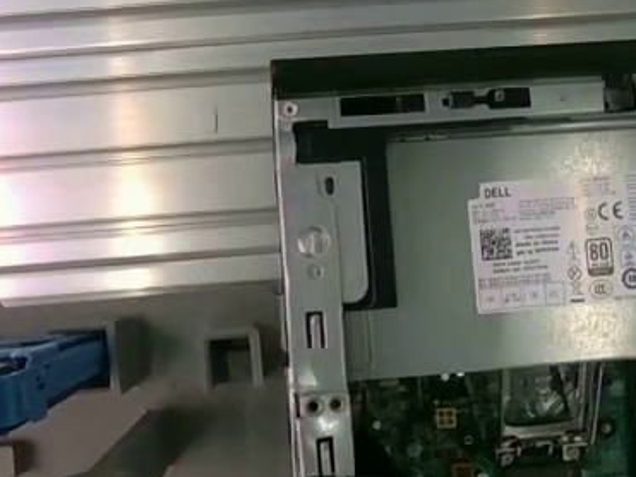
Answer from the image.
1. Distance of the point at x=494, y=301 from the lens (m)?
0.222 m
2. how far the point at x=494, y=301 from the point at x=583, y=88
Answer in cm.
7.3 cm
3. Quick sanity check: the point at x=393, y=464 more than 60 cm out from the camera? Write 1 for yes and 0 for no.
0
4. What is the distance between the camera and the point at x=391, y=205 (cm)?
22.1 cm
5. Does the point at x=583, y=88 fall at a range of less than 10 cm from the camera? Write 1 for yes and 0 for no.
0
